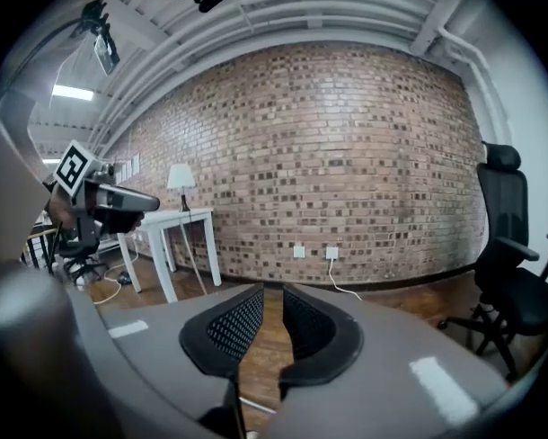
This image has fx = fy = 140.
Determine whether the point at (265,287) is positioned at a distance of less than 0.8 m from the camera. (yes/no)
No.
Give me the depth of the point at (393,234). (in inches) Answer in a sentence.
The z-distance from the camera to the point at (393,234) is 32.9 in.
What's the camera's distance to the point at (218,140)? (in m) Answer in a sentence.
The estimated depth of the point at (218,140) from the camera is 1.025 m.
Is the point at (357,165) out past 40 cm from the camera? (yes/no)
Yes.
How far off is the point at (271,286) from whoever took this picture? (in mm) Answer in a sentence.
From where the picture was taken, the point at (271,286) is about 1126 mm away.
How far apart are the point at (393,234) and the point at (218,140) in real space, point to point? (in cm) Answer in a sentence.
A straight line from the point at (393,234) to the point at (218,140) would be 161.4 cm long.
